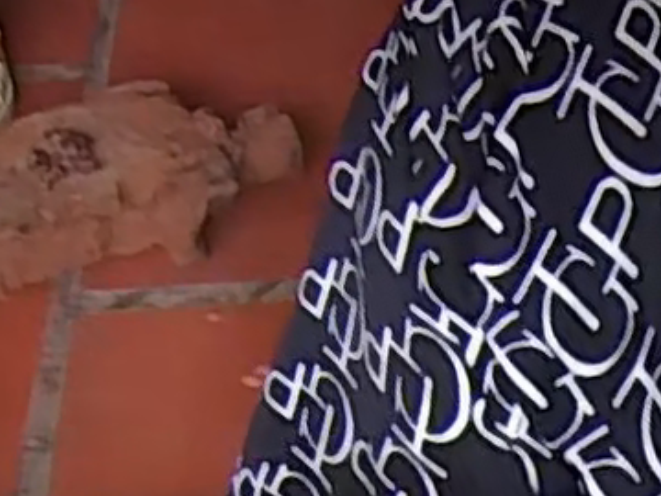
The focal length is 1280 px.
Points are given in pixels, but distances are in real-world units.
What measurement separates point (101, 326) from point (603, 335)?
46.9 centimetres

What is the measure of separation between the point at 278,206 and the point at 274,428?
346mm

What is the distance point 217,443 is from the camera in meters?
0.740

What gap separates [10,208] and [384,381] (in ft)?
1.200

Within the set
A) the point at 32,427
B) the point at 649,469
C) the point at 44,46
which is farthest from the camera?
the point at 44,46

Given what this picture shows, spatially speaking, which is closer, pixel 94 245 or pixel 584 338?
pixel 584 338

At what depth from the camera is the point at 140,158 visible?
78.2 cm

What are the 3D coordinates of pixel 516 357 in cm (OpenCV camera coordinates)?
(5.8, 3.4, 40.5)

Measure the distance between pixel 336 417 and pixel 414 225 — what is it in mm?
97

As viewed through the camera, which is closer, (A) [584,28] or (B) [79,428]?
(A) [584,28]

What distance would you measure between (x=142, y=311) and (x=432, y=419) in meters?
0.409

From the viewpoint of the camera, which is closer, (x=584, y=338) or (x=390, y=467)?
(x=584, y=338)

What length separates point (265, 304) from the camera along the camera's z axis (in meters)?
0.803

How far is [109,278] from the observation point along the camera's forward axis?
0.822 metres

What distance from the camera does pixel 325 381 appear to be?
0.500 meters

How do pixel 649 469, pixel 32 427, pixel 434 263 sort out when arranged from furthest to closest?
pixel 32 427, pixel 434 263, pixel 649 469

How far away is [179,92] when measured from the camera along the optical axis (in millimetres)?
871

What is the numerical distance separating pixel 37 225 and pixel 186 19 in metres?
0.444

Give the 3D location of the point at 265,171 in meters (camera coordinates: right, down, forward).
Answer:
(-0.043, -0.050, 0.840)

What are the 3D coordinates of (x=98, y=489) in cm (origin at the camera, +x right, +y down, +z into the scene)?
(-13.1, 13.6, 71.7)

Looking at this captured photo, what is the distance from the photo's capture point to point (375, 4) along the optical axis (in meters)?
1.187

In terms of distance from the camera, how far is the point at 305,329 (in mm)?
507

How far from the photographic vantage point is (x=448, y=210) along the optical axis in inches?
17.05
